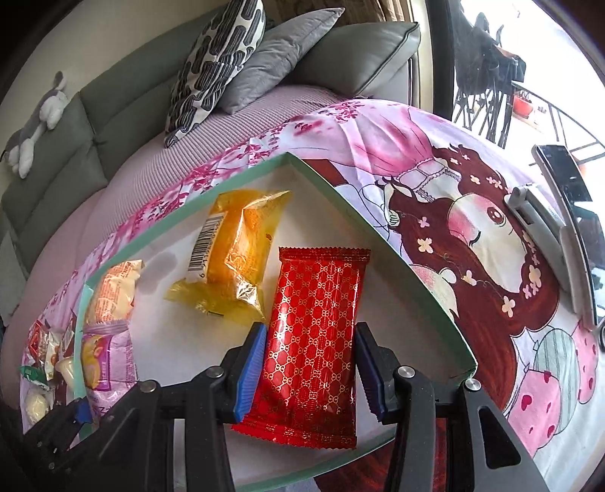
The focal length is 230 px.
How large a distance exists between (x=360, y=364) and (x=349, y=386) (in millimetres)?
13

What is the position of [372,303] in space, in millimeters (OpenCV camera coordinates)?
(39, 22, 134)

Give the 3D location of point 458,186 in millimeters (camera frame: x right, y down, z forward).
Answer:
(139, -74, 171)

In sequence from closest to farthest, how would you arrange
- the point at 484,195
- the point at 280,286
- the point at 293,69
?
the point at 280,286 < the point at 484,195 < the point at 293,69

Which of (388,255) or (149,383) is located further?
(388,255)

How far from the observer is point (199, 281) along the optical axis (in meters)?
0.130

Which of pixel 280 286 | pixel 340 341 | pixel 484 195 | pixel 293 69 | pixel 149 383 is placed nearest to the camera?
pixel 149 383

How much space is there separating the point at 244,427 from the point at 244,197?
145 millimetres

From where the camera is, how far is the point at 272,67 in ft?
1.229

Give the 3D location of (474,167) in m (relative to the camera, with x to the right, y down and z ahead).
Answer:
(0.179, -0.106, 0.184)

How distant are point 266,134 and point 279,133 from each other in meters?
0.022

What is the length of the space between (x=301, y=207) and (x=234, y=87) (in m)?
0.412

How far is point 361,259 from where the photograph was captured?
0.434 feet

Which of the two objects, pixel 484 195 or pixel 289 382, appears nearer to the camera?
pixel 289 382

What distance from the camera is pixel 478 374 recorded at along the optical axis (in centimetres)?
9.5

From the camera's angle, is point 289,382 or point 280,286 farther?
point 280,286

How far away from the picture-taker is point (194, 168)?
32.7 centimetres

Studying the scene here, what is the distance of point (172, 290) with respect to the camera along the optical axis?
14.3cm

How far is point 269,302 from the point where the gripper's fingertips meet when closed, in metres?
0.035

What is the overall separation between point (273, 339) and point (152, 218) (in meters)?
0.271

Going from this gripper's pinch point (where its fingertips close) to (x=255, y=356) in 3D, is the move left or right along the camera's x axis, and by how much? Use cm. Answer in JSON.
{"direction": "left", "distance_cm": 2.4}

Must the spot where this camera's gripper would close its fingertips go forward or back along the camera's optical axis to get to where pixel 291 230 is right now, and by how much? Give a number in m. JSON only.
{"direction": "forward", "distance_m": 0.055}

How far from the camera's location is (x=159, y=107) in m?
0.577

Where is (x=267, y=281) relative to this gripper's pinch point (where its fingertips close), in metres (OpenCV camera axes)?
(-0.029, -0.027, 0.031)

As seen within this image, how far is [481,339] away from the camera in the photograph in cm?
10.5

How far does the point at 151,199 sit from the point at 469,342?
44.6cm

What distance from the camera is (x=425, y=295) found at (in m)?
0.105
